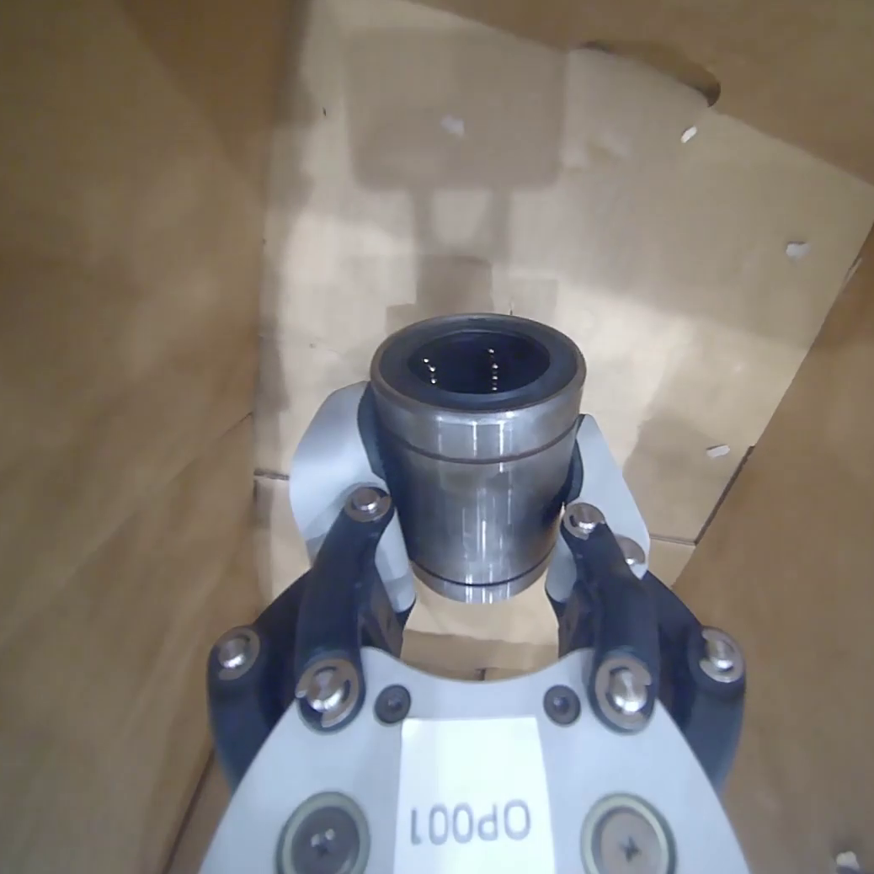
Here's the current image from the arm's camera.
> How much length does the metal cylinder at <478, 400> have?
8.3 centimetres
> In this picture, how far from the camera is the metal cylinder at <478, 400>?
8.7 centimetres
> I'm curious how wide the metal cylinder at <478, 400> is.
4.7 centimetres
